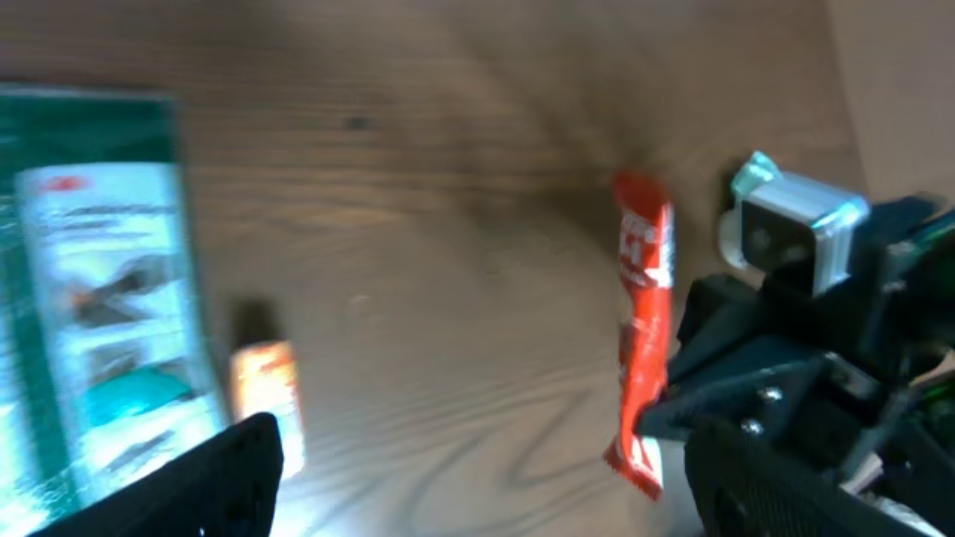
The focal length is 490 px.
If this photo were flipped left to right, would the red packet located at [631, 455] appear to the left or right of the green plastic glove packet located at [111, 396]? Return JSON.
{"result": "left"}
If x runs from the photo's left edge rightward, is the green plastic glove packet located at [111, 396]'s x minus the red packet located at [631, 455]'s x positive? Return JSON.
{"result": "no"}
